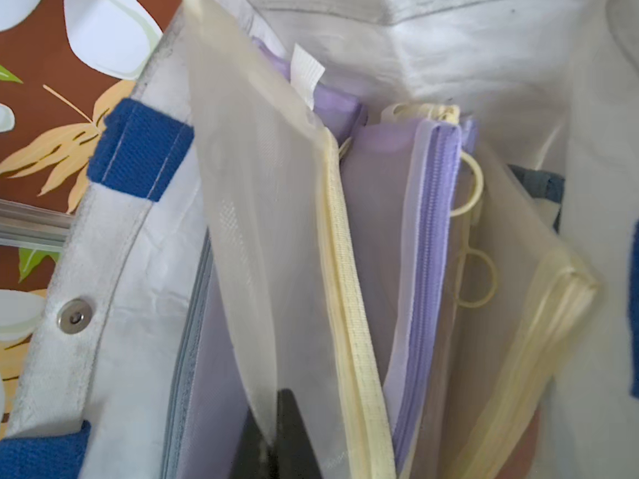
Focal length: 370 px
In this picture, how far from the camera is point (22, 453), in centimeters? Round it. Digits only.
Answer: 15
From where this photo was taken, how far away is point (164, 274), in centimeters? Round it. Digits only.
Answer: 19
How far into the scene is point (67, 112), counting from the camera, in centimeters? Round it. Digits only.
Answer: 36
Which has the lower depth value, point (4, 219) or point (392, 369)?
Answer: point (392, 369)
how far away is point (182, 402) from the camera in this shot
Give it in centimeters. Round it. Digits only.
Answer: 20
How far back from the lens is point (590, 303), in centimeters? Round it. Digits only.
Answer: 11
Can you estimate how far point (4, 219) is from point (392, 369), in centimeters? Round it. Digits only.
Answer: 50
